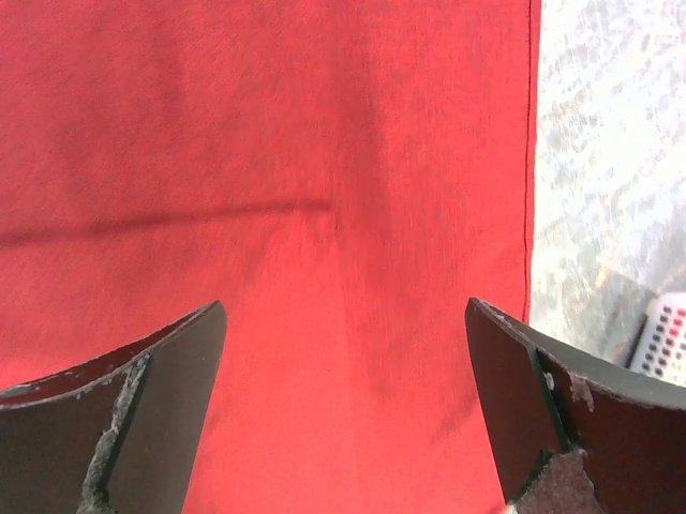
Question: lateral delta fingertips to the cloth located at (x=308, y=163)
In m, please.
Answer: left 0.019 meters

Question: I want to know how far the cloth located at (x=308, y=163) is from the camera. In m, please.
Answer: about 0.220 meters

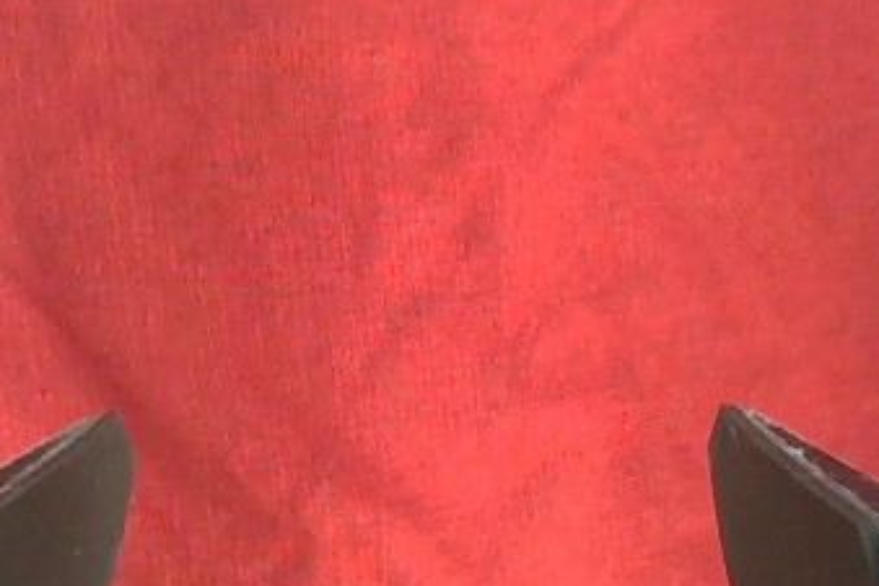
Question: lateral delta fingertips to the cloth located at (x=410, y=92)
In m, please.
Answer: left 0.005 meters

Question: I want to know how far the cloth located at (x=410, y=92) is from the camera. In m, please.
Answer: about 0.364 meters

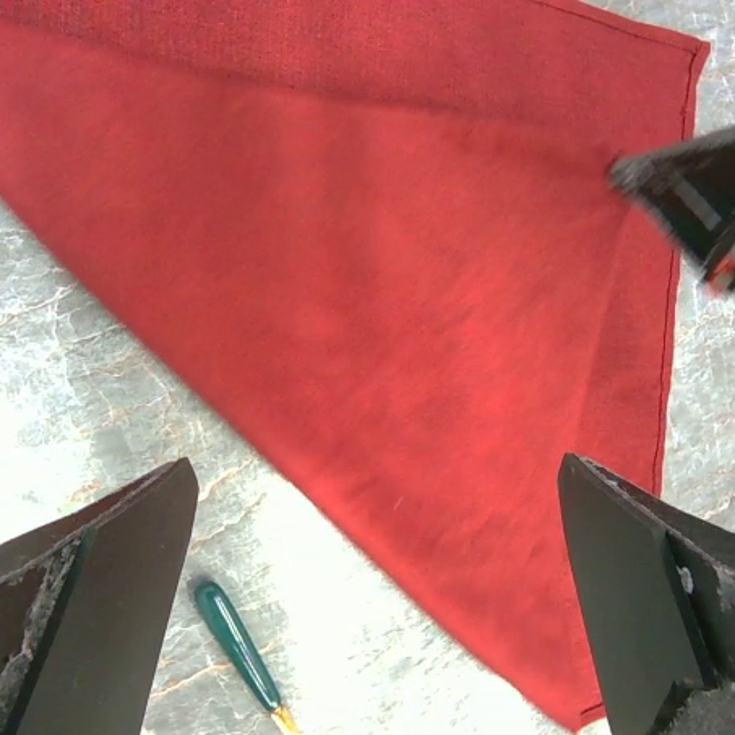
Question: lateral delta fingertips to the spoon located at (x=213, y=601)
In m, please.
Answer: left 0.085 meters

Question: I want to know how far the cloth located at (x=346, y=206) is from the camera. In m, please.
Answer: about 0.347 meters

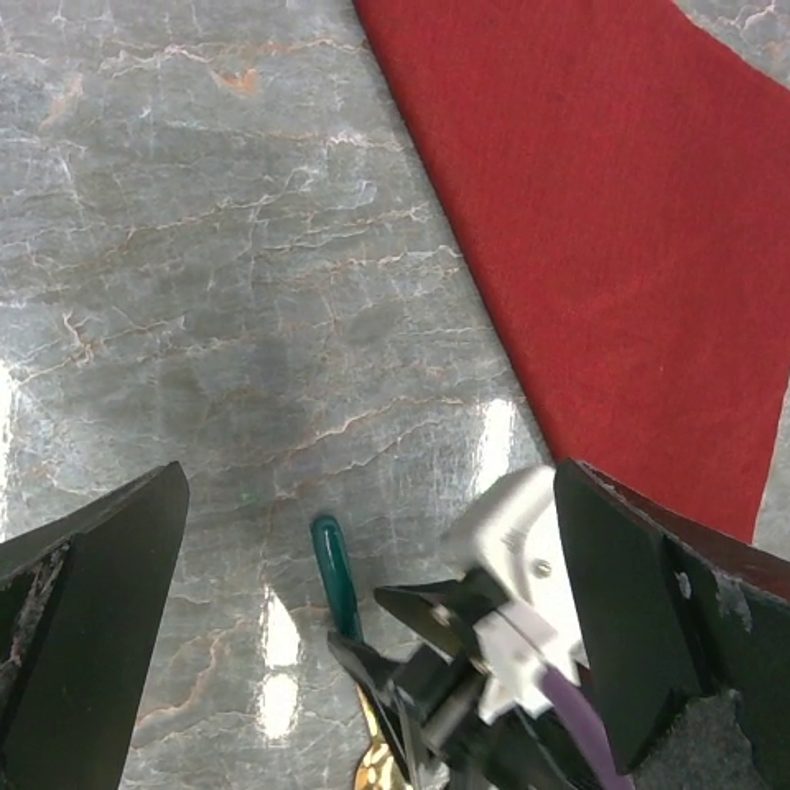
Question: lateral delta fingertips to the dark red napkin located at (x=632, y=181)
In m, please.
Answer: right 0.163 meters

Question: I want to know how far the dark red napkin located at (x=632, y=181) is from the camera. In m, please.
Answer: about 0.403 meters

